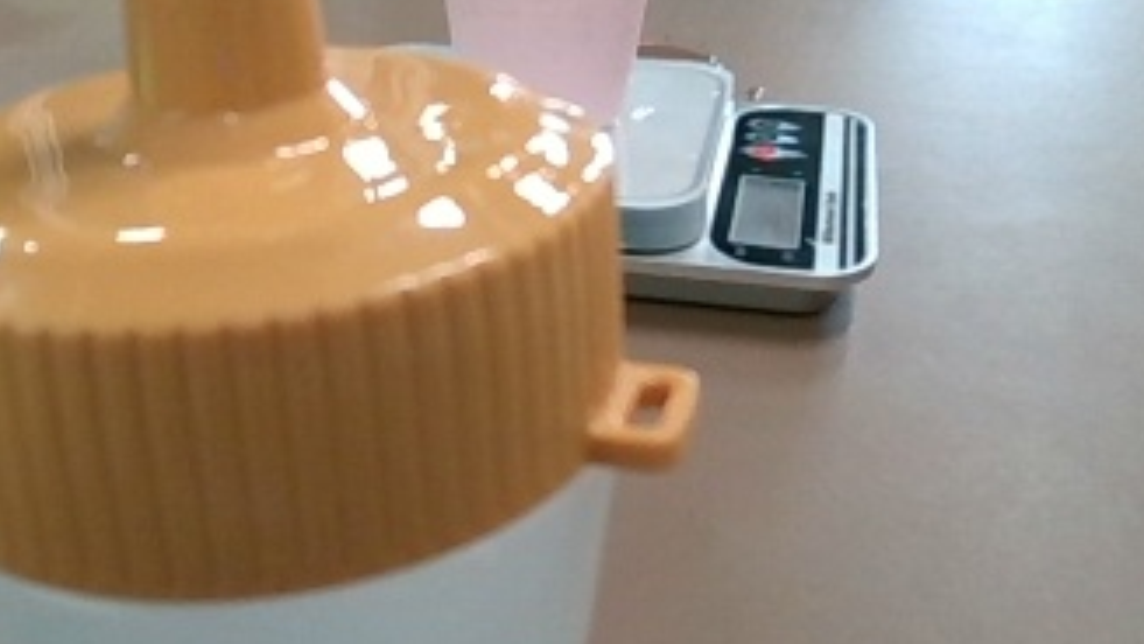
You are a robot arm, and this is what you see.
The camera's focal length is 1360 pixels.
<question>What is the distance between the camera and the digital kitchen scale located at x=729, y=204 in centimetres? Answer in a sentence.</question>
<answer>The image puts the digital kitchen scale located at x=729, y=204 at a depth of 44.6 centimetres.</answer>
